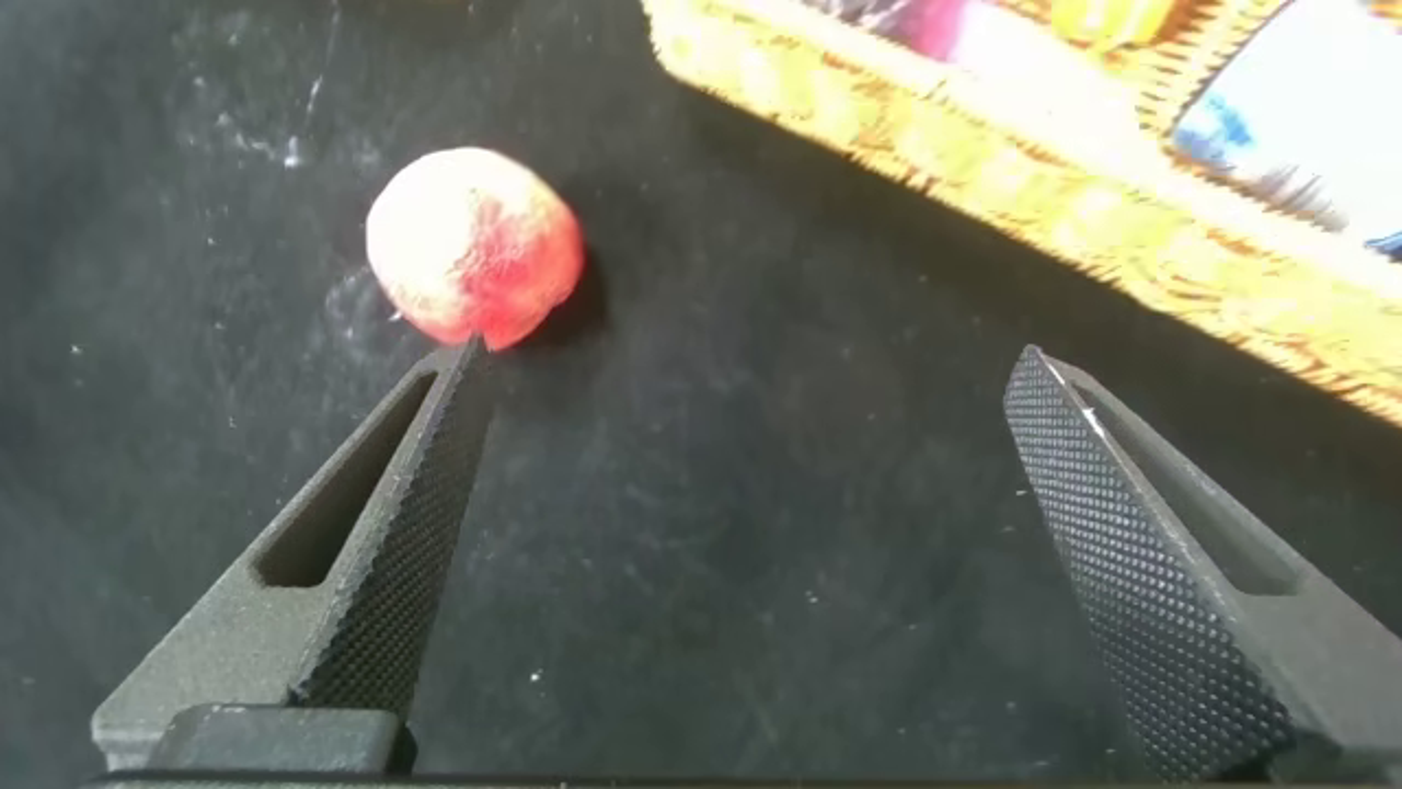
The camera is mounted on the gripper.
### Planning a pinch grasp on the red-pink peach at pixel (474, 248): how wide is it in centimetres? A rough figure will do.
around 7 cm

### Camera-to-red-pink peach at pixel (474, 248) range in centimetres? A rough figure will do.
around 22 cm

